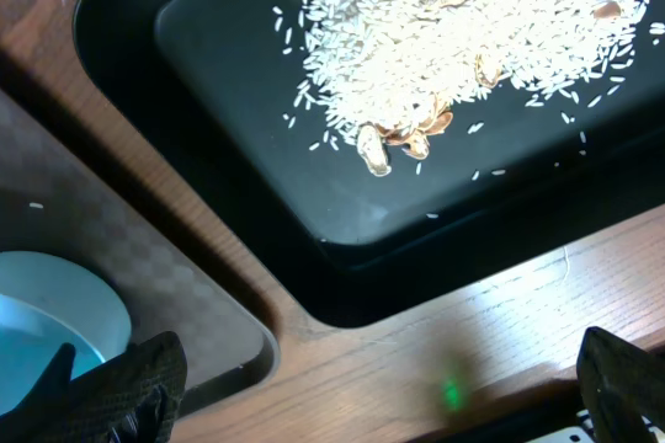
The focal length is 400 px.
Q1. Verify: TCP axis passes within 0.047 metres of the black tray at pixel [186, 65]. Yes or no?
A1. No.

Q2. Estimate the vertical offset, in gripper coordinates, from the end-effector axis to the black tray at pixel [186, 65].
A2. 6.0 centimetres up.

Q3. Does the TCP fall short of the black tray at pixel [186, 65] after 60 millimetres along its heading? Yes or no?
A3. Yes.

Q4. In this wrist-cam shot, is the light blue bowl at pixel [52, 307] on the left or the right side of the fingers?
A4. Left.

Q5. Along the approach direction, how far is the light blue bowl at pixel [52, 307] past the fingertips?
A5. 10.4 centimetres.

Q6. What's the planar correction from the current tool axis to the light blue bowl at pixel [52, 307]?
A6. 17.6 centimetres to the left / 6.2 centimetres down.

